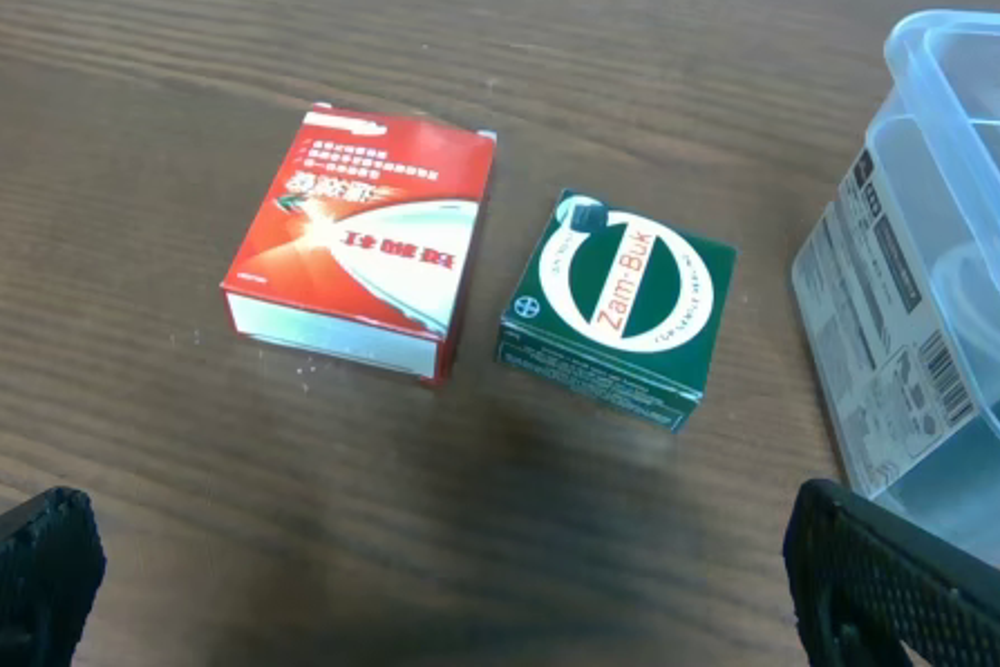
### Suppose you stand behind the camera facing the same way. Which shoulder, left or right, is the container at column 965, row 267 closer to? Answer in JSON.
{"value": "right"}

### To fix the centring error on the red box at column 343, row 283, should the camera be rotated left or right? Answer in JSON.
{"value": "left"}

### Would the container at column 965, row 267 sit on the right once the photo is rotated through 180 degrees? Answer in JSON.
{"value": "no"}

